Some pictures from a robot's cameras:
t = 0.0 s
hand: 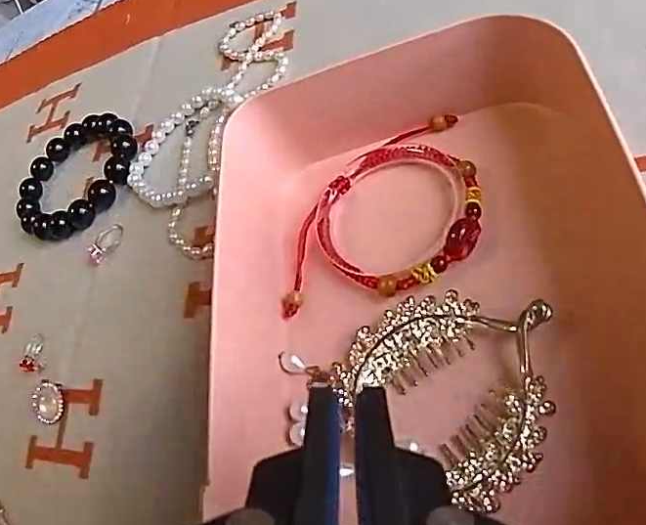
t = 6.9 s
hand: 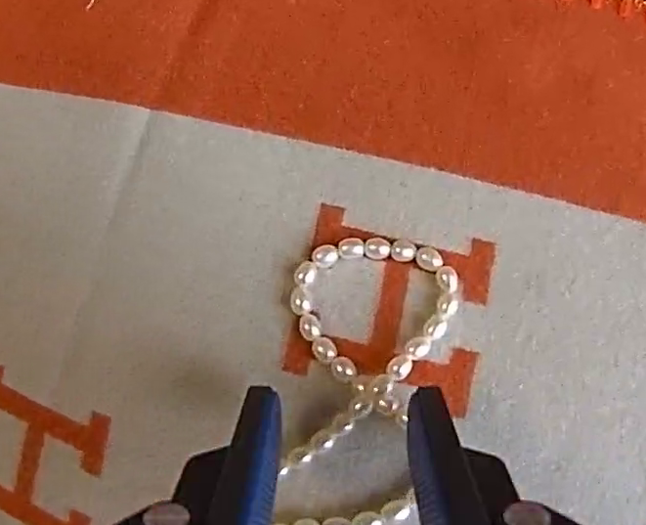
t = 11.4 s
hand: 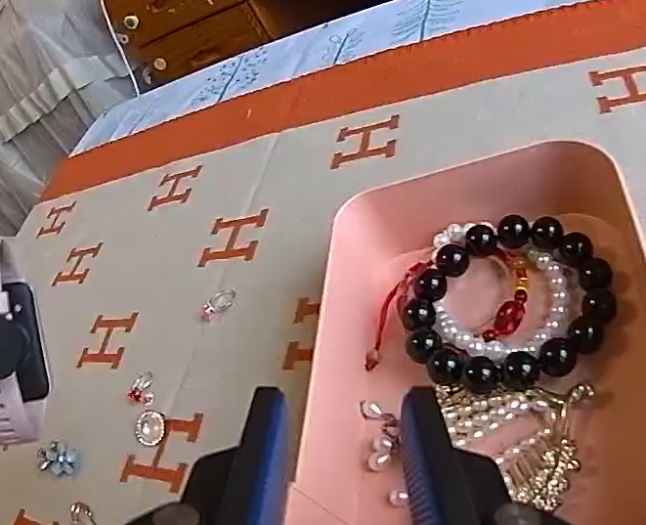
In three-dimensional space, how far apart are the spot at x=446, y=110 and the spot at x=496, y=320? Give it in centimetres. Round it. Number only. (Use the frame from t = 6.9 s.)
6
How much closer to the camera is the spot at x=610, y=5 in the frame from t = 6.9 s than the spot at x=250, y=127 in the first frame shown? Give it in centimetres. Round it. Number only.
6
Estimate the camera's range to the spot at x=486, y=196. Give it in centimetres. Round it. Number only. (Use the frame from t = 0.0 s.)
21
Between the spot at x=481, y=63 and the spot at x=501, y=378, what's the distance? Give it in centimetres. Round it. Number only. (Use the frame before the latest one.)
9
